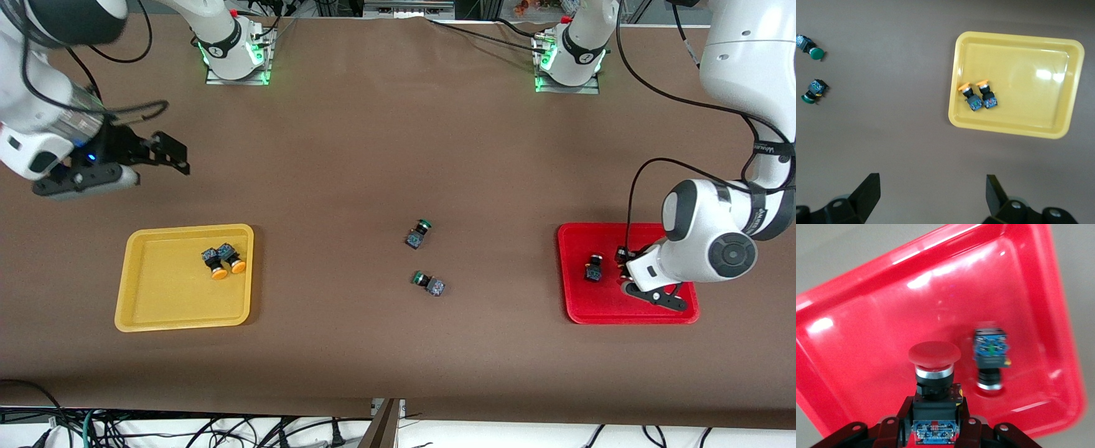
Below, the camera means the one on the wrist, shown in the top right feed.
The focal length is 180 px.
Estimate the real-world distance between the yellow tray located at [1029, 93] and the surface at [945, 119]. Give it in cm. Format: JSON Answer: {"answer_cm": 25.5}
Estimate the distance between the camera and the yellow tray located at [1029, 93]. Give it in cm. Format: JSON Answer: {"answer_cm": 51.7}
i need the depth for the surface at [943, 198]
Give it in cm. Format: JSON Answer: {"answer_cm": 59.0}
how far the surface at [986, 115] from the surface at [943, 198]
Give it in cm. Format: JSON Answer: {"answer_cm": 30.4}
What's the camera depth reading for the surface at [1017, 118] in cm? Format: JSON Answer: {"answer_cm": 53.0}
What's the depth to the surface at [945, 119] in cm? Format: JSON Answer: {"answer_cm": 55.3}
